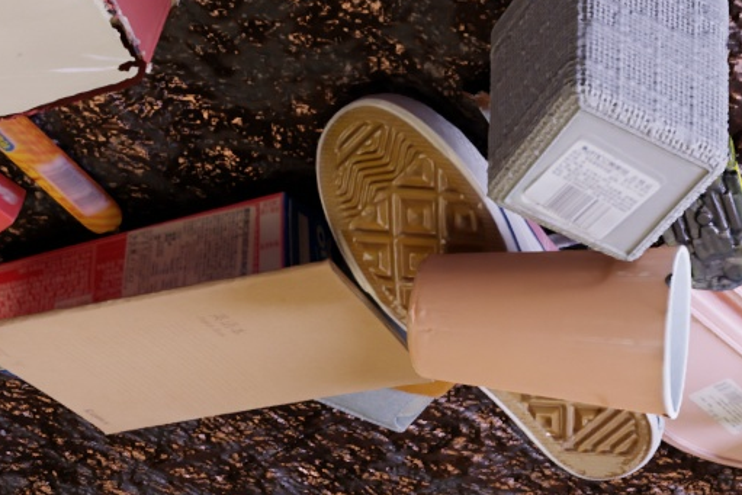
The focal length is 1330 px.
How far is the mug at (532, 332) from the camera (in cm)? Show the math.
Edge pixels: (409, 311), (689, 334)
Real size ≈ 13.0 cm
Size in pixels = √((689 − 409)² + (334 − 311)²) = 281 px
Distance = focal length × real size ÷ size in pixels = 1330 × 13.0 ÷ 281 = 61.5 cm
